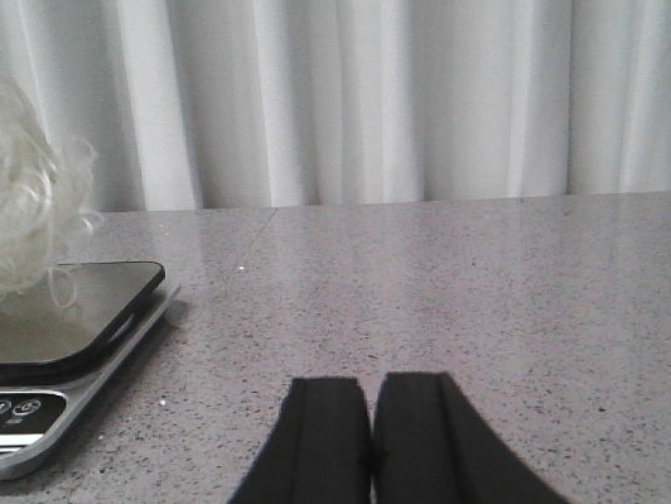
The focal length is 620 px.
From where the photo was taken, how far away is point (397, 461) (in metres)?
0.083

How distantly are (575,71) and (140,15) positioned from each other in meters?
0.470

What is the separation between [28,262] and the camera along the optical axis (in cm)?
34.4

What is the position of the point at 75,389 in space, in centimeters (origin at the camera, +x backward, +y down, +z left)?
(-31.8, 6.9, 13.0)

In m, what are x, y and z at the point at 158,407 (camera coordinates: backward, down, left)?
(-0.338, 0.083, 0.095)

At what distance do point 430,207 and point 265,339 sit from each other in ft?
1.083

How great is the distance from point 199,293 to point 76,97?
0.366 meters

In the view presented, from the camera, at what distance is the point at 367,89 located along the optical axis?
2.286 feet

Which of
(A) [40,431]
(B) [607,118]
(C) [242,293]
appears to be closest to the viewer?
(A) [40,431]

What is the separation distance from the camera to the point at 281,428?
0.090 m

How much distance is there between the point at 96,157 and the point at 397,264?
423 millimetres

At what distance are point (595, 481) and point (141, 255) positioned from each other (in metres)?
0.438

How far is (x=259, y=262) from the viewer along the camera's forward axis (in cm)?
54.5

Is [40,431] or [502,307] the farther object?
[502,307]

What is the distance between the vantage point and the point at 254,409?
331mm

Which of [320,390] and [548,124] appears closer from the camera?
[320,390]

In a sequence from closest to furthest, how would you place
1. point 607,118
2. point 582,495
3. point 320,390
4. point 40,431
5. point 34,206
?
point 320,390
point 582,495
point 40,431
point 34,206
point 607,118

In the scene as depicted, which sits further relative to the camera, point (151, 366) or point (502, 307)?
point (502, 307)

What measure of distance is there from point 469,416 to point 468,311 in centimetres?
34.8

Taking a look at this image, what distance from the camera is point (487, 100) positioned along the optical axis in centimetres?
68.8

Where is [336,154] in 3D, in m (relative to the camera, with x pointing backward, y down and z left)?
(-0.729, -0.114, -0.001)

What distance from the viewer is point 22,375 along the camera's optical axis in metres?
0.320

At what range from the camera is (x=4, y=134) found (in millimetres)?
359
